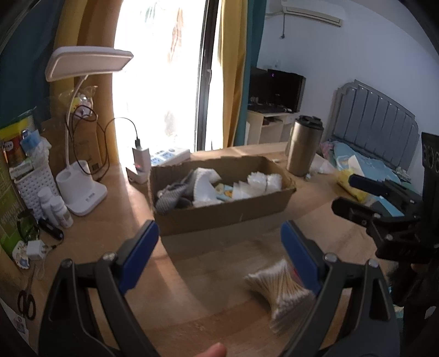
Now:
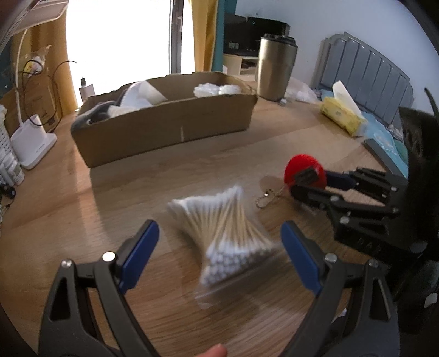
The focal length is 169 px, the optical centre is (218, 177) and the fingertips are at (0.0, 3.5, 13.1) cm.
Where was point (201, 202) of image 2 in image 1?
[269, 273]
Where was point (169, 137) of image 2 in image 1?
[232, 219]
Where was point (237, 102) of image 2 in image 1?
[282, 195]
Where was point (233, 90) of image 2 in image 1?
[277, 180]
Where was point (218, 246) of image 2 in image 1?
[282, 297]
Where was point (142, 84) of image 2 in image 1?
[210, 173]
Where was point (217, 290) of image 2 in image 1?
[281, 320]
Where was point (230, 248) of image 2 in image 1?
[288, 297]
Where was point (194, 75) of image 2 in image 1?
[244, 160]
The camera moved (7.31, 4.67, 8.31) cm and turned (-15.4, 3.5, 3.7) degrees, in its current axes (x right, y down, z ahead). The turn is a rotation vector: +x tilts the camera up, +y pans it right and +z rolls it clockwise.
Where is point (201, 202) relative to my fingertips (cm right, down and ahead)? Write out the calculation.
Match in image 1: (269, 273)
Lens distortion: too large to triangulate
Depth ≈ 13.4 cm
Right of the camera = (x - centre x) × depth / focal length = (201 - 218) × 13.4 / 169 = -1.3 cm
Down from the camera = (y - centre y) × depth / focal length = (202 - 177) × 13.4 / 169 = 2.0 cm
From the fingertips = (right, down, depth) - fingertips = (-1.3, 2.0, 13.4) - (0.0, 3.5, 13.1) = (-1.3, -1.5, 0.3) cm
If I closed now, would that point be between the fingertips? maybe
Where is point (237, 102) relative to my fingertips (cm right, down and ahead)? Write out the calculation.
Match in image 1: (282, 195)
Lens distortion: too large to triangulate
Depth ≈ 21.0 cm
Right of the camera ≈ 2.6 cm
Down from the camera ≈ -10.1 cm
From the fingertips = (right, down, depth) - fingertips = (2.6, -10.1, 21.0) - (0.0, 3.5, 13.1) = (2.6, -13.6, 7.9) cm
If I closed now, would that point be between the fingertips? no
